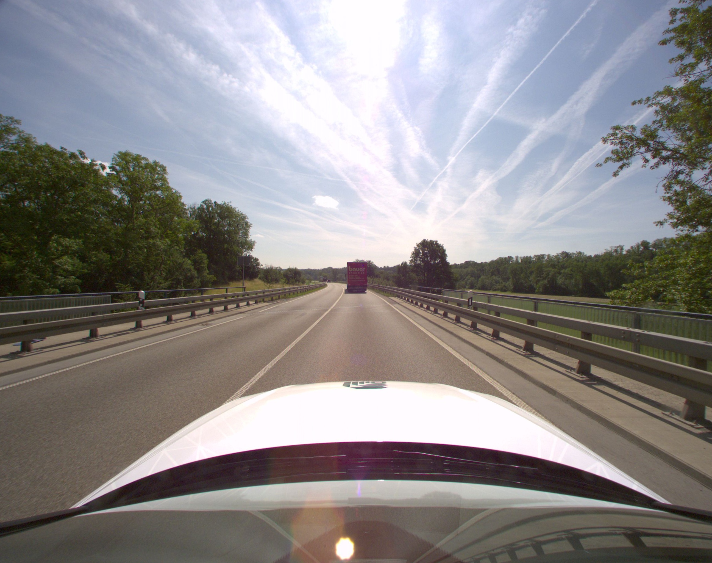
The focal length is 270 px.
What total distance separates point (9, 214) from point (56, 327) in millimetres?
26485

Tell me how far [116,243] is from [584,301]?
3573cm

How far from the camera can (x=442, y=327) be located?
27.6 feet

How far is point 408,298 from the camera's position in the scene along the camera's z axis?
1870 centimetres

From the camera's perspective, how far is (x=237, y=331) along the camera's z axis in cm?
829

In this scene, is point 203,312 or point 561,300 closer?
point 561,300

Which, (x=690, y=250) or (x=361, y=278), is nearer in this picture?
(x=690, y=250)

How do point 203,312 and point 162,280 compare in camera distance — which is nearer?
point 203,312

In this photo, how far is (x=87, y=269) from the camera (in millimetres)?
30195

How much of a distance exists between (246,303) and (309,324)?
8.69m

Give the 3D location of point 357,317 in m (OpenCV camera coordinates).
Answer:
(-0.15, 1.56, 11.34)

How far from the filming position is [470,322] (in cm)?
819

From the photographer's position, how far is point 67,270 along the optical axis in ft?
105

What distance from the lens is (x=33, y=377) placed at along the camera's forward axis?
443 cm

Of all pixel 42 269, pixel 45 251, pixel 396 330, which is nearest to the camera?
pixel 396 330

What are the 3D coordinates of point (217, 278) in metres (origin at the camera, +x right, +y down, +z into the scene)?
(-34.16, -0.30, 63.36)

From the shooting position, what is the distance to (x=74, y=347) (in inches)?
234

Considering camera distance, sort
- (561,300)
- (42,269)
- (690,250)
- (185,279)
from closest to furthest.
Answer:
1. (561,300)
2. (690,250)
3. (42,269)
4. (185,279)

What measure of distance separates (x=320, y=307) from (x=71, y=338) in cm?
1052

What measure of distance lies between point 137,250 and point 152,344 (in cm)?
2810

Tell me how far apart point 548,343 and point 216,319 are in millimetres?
11218

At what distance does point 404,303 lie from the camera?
16.5 m

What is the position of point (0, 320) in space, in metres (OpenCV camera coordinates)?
(-6.68, 0.74, 4.94)
